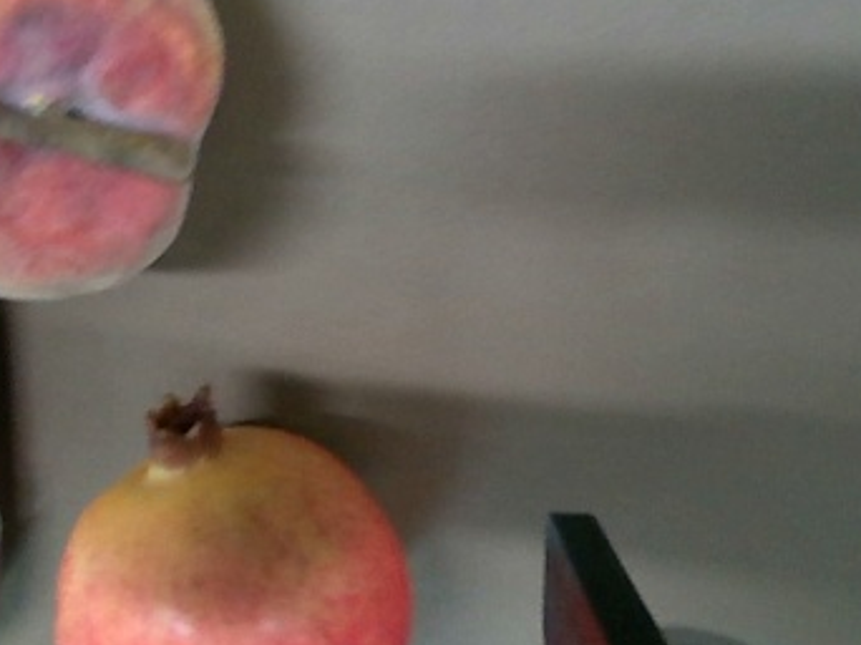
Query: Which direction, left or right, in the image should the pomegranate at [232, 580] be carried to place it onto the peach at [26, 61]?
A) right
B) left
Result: B)
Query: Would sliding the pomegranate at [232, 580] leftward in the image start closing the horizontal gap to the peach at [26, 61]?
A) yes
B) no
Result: A)
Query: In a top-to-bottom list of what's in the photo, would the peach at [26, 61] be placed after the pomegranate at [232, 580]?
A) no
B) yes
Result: A)
